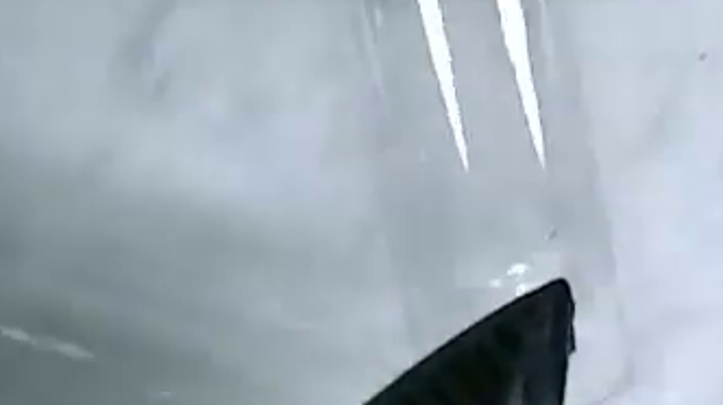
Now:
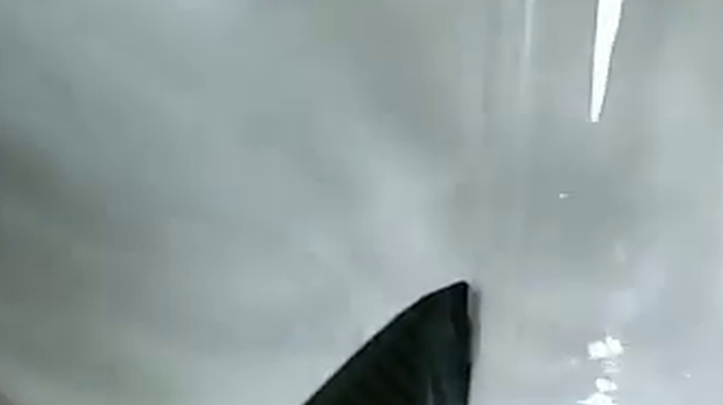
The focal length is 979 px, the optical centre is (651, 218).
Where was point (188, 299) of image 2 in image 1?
out of view
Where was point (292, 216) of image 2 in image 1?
out of view
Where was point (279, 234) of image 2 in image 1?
out of view
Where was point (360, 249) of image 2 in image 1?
out of view
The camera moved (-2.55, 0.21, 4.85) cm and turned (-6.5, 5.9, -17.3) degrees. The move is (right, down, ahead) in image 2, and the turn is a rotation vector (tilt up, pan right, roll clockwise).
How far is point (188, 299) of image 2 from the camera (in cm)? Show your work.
Same point in image 1: out of view, so can't triangulate
Estimated depth ≈ 16.2 cm
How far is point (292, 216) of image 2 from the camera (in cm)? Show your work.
Same point in image 1: out of view, so can't triangulate
Estimated depth ≈ 16.0 cm
